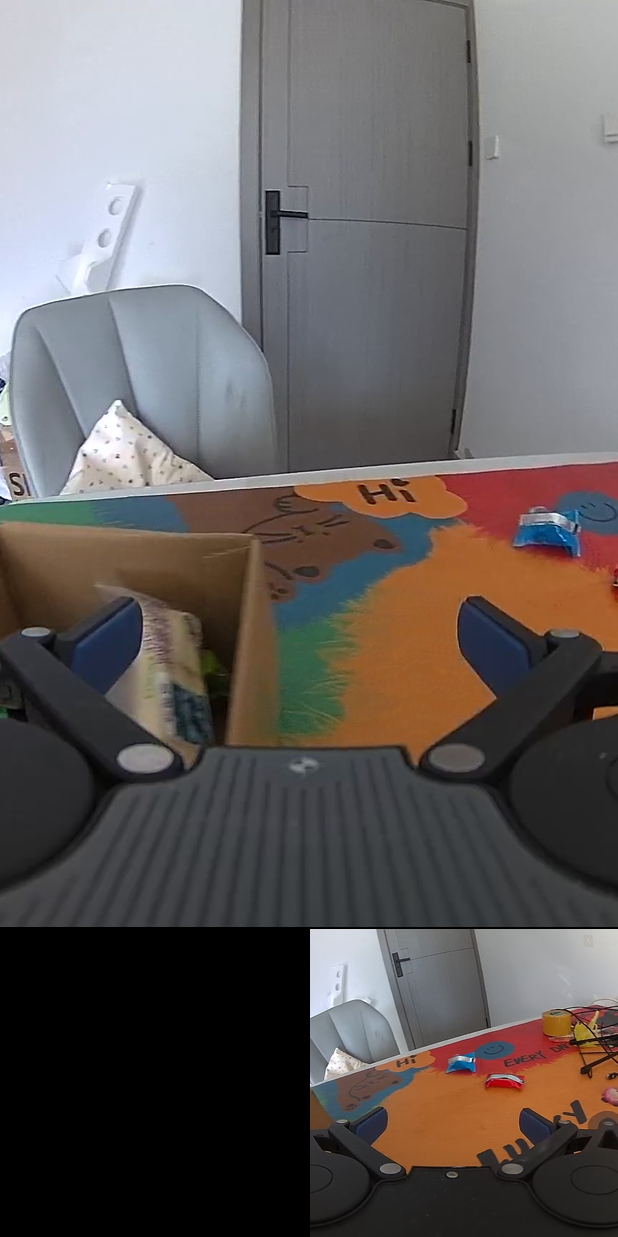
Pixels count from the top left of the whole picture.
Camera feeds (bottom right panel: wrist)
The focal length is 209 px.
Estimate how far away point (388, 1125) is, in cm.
32.1
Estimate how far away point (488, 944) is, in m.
1.514
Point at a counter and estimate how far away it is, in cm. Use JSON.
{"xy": [446, 1109], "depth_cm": 33.1}
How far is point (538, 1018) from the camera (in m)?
0.605
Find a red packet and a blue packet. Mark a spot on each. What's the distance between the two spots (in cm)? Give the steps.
Red packet: at (504, 1081), depth ≈ 34.1 cm
Blue packet: at (460, 1062), depth ≈ 41.6 cm
Difference across the image ≈ 7.7 cm
Depth difference = 41.6 - 34.1 = 7.5 cm
Total distance = √(difference across the image² + depth difference²) = √(7.7² + 7.5²) = 10.7 cm
